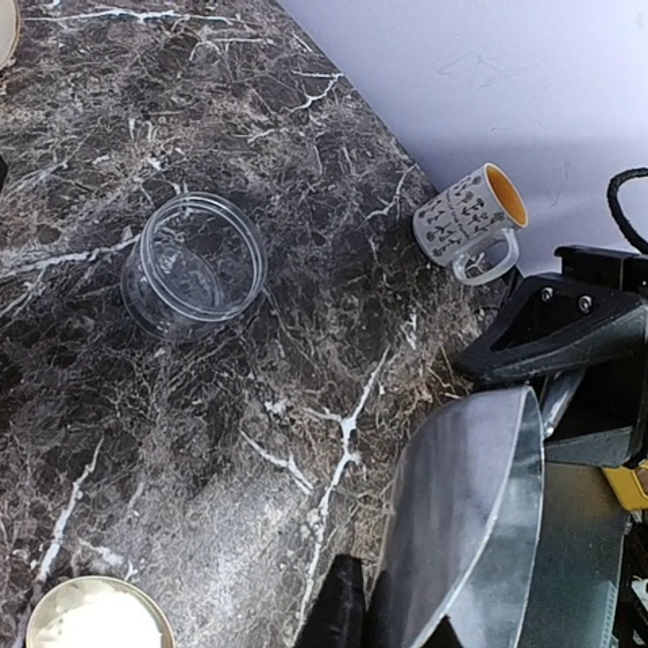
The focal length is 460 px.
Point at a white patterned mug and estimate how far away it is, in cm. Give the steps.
Position in the image: (471, 224)
Opposite edges: (448, 187), (504, 272)
Size in the image = √((504 - 448)² + (272 - 187)²) = 102 px
Actual size ≈ 11.9 cm
Distance from the camera = focal length · actual size / size in the image = 460 · 11.9 / 102 = 53.7 cm
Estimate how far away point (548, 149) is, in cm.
62.7
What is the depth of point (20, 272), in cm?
23.1
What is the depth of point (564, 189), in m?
0.65
